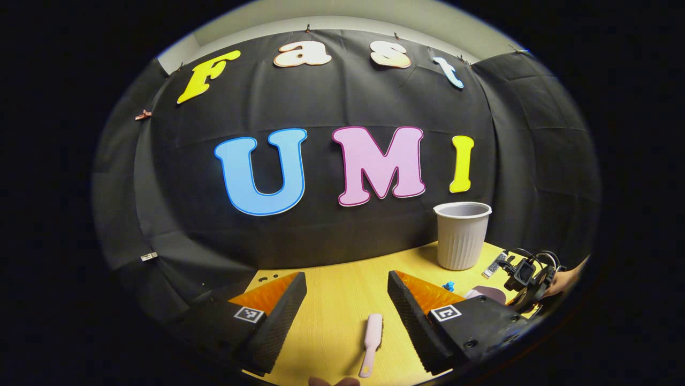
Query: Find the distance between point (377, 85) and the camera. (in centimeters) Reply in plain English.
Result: I'd estimate 53.9 centimeters.
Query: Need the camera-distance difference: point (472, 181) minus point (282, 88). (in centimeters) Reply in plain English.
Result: Point (472, 181) is farther by 28.7 centimeters.
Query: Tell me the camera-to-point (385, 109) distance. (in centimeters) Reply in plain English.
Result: The depth is 57.1 centimeters.
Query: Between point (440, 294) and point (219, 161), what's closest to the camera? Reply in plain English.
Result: Point (440, 294) is nearer the lens.
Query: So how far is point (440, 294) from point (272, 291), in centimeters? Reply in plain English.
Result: 11.3 centimeters or so.
